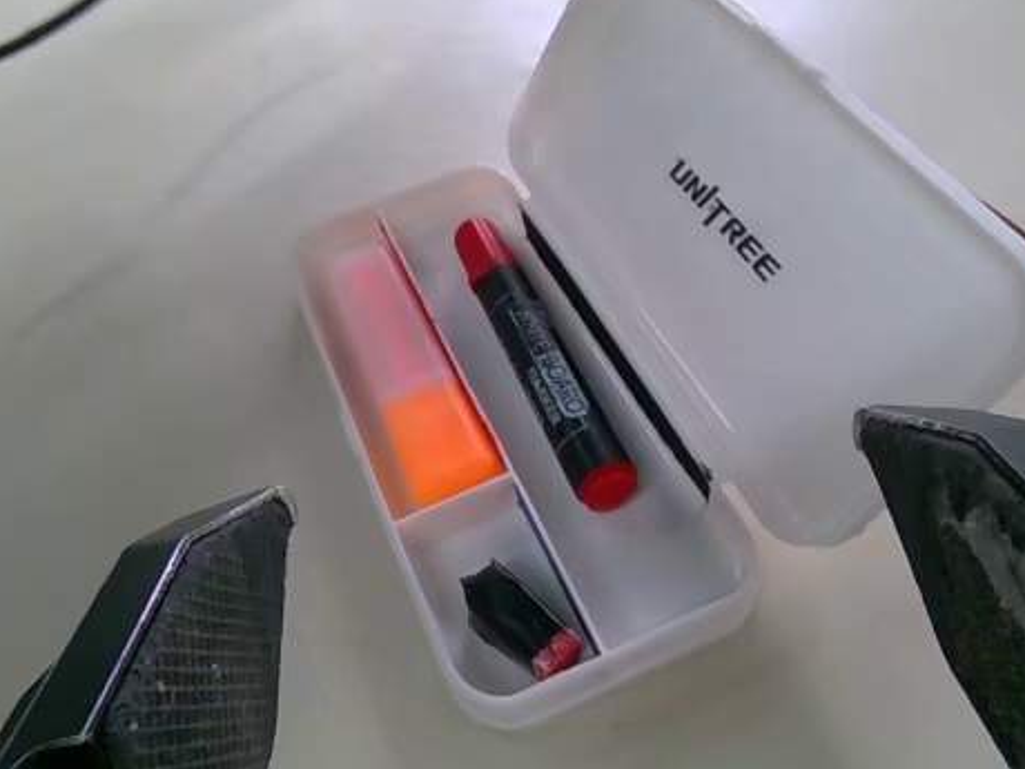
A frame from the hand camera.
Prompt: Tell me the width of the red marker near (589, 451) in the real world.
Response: 0.6 inches

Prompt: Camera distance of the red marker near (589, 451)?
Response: 9.4 inches

